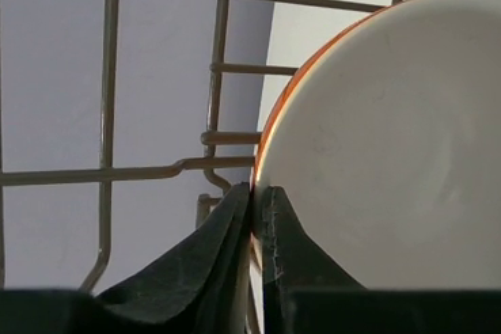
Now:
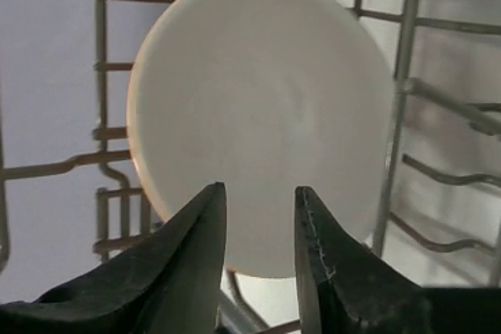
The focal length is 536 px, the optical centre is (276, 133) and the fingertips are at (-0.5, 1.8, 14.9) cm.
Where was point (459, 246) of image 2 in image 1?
out of view
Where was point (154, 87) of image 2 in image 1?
[304, 104]
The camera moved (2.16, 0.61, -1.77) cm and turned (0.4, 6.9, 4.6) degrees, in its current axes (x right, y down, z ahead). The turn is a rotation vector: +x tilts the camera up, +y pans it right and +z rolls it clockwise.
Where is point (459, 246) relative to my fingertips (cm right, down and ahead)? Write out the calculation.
Match in image 1: out of view, so can't triangulate
Depth by eye: about 25.8 cm
Right of the camera = (x - centre x) * depth / focal length = (459 - 276) * 25.8 / 536 = 8.8 cm
Down from the camera = (y - centre y) * depth / focal length = (246 - 133) * 25.8 / 536 = 5.4 cm
From the fingertips = (right, down, depth) - fingertips = (8.8, 5.4, 25.8) - (-0.5, 1.8, 14.9) = (9.3, 3.6, 10.9) cm
Is that point where the fingertips would close? no
